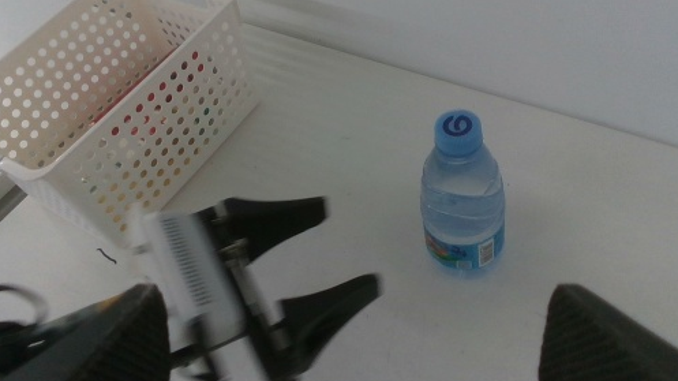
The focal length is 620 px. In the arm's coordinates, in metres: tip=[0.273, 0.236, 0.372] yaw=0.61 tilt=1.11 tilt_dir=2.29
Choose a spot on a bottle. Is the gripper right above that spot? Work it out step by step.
Bottle: at (463, 185)
Going straight down, the gripper lands: below the image
Error right in the image ≈ 0.044 m
Error up in the image ≈ 0.225 m
Image right, in the arm's axes = (cos(yaw), sin(yaw)) = (cos(0.61), sin(0.61)) = (0.820, 0.573)
Image up, in the arm's axes = (-sin(yaw), cos(yaw)) = (-0.573, 0.820)
Move = error right * image right + error up * image up = 0.044 * (0.820, 0.573) + 0.225 * (-0.573, 0.820) = (-0.093, 0.210) m
New position = tip + move = (0.273, 0.236) + (-0.093, 0.210) = (0.180, 0.446) m
Distance to move = sqrt((-0.093)^2 + 0.210^2) = 0.230 m
Lined up (within 0.02 m)? 0.230 >= 0.02, so no
